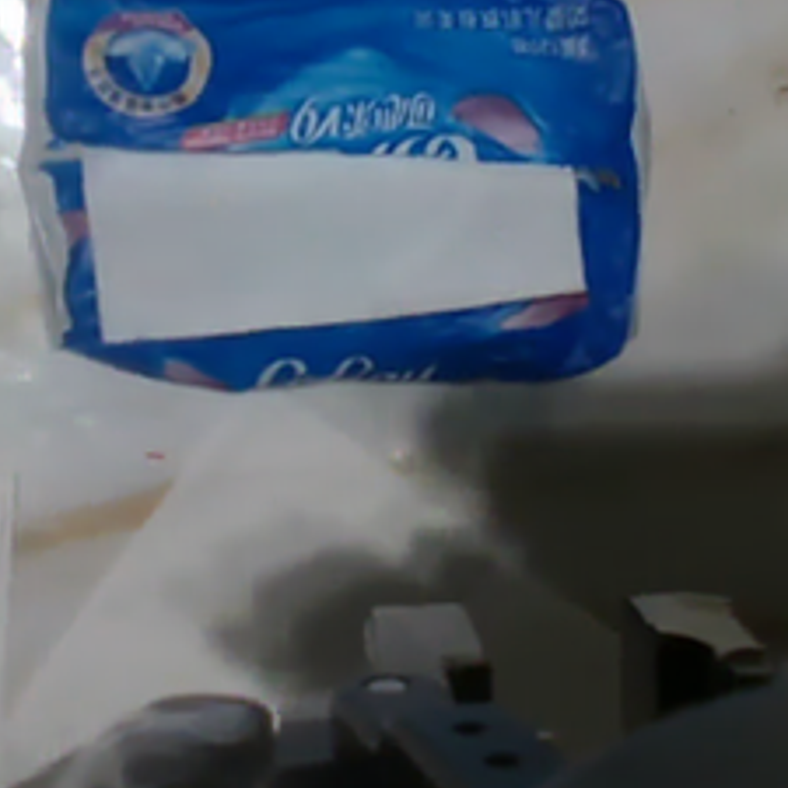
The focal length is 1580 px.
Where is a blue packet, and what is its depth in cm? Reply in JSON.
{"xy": [253, 40], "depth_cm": 37.5}
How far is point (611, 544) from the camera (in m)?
0.42
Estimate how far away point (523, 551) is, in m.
0.42
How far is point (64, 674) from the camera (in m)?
0.41
